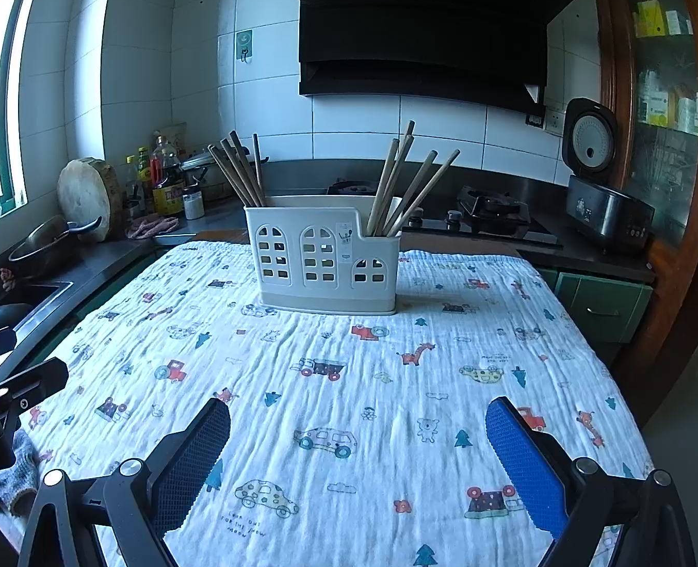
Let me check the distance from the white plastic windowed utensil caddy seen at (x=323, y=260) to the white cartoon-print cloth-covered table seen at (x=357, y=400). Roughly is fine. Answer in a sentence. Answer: Measured in 3D, the distance from the white plastic windowed utensil caddy seen at (x=323, y=260) to the white cartoon-print cloth-covered table seen at (x=357, y=400) is 18 centimetres.
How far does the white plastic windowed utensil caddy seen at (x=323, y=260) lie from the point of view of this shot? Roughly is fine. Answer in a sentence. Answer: The distance between the lens and the white plastic windowed utensil caddy seen at (x=323, y=260) is 39 centimetres.
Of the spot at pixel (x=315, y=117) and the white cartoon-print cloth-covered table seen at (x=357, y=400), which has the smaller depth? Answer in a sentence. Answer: In the depth comparison of the spot at pixel (x=315, y=117) and the white cartoon-print cloth-covered table seen at (x=357, y=400), the closer one is the white cartoon-print cloth-covered table seen at (x=357, y=400).
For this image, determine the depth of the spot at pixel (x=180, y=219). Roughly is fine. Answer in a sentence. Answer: The estimated depth of the spot at pixel (x=180, y=219) from the camera is 94 centimetres.
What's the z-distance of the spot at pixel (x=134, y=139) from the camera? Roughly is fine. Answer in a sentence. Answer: The estimated depth of the spot at pixel (x=134, y=139) from the camera is 93 centimetres.
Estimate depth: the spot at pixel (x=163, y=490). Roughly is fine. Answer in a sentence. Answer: The z-distance from the camera to the spot at pixel (x=163, y=490) is 6 centimetres.
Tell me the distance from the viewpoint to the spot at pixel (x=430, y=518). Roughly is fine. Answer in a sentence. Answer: Measured from the camera, the spot at pixel (x=430, y=518) is 18 centimetres away.
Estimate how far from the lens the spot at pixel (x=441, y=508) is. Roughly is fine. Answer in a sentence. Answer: The spot at pixel (x=441, y=508) appears at a camera distance of 18 centimetres.
